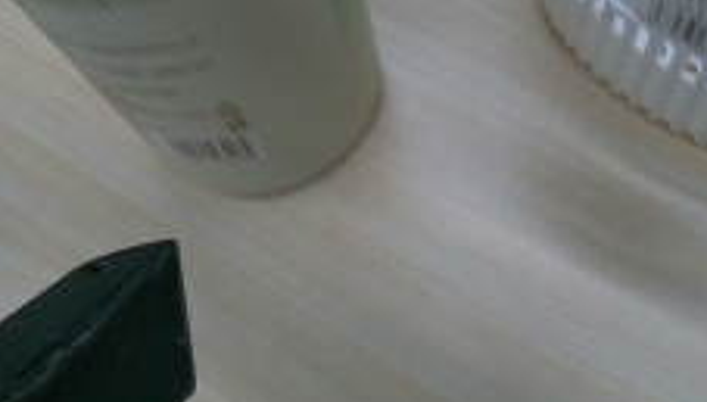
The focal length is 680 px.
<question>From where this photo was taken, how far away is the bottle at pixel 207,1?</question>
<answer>0.139 meters</answer>
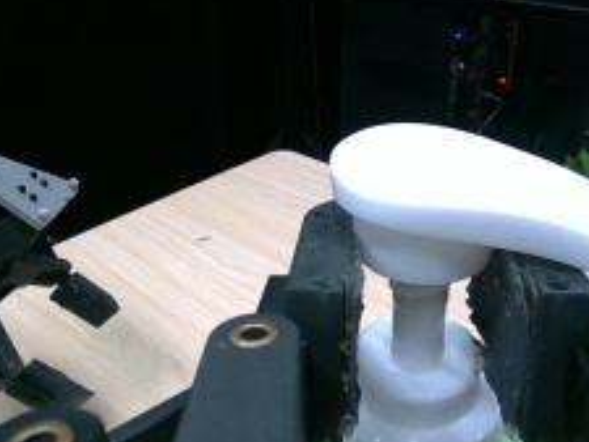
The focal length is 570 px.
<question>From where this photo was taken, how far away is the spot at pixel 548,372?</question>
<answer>0.075 meters</answer>
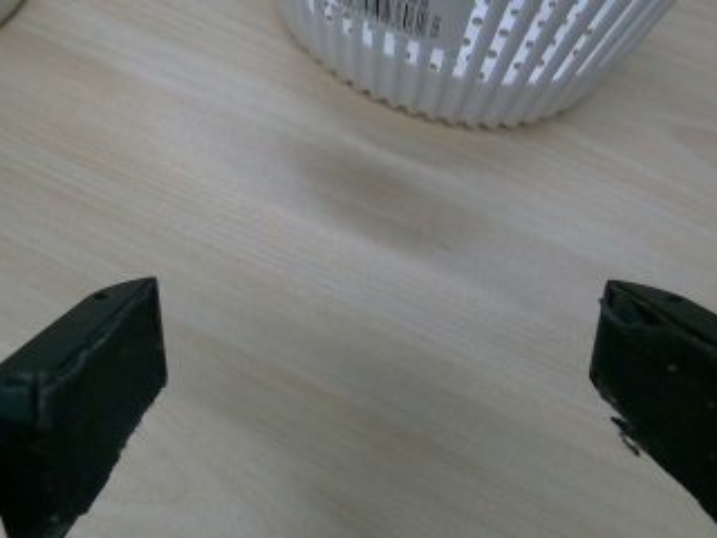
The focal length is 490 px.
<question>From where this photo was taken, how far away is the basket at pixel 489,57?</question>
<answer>0.151 meters</answer>
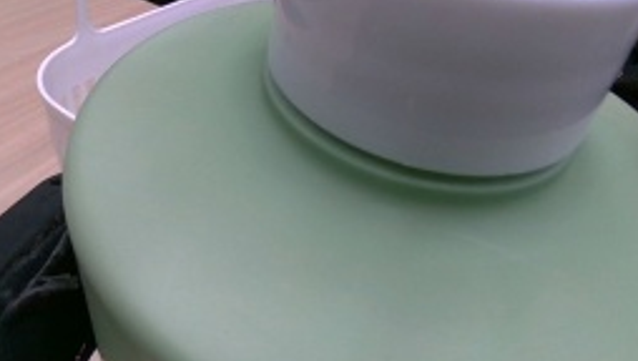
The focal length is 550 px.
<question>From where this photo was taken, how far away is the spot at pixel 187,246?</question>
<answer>0.057 meters</answer>
